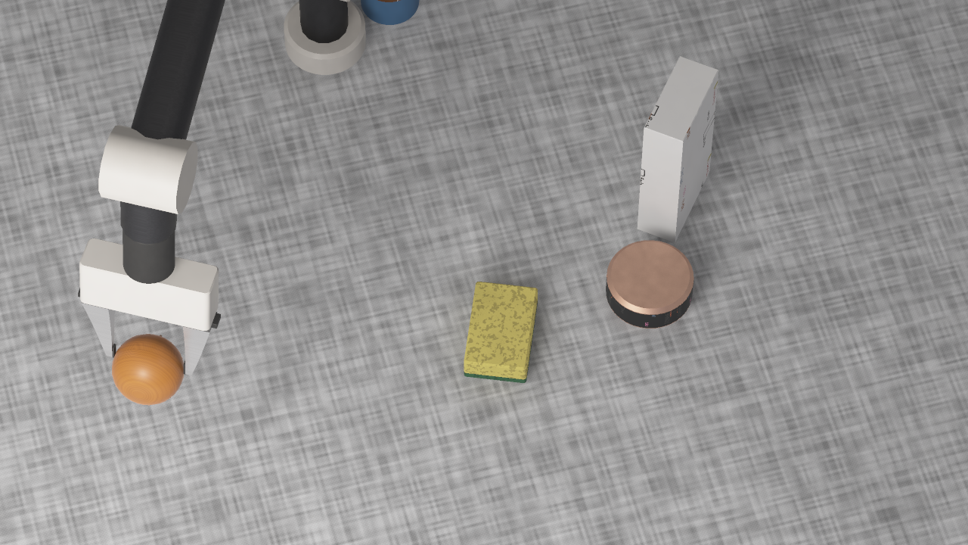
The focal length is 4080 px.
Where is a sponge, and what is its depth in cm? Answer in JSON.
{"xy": [501, 332], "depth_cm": 394.9}
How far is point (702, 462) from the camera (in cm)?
390.6
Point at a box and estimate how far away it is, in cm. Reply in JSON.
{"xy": [677, 148], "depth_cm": 389.6}
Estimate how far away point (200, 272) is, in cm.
355.0
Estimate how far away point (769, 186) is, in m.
4.072
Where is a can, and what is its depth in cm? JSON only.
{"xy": [649, 284], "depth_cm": 397.0}
